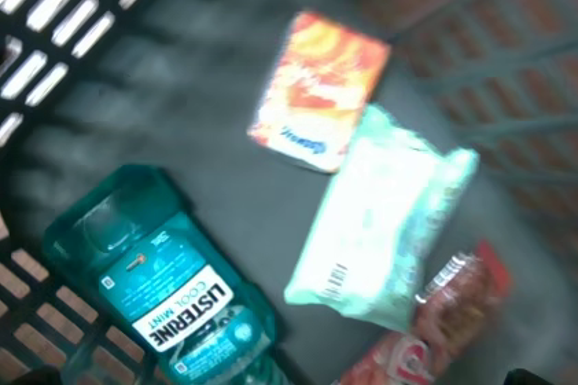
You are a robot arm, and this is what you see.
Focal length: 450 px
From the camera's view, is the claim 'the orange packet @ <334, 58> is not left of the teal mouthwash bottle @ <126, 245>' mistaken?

No.

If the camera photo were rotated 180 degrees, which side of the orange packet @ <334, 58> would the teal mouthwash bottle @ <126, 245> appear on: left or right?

Right.

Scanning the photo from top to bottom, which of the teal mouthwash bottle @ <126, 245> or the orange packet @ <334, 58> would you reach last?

The teal mouthwash bottle.

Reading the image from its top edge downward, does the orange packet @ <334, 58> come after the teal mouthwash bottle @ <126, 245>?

No.

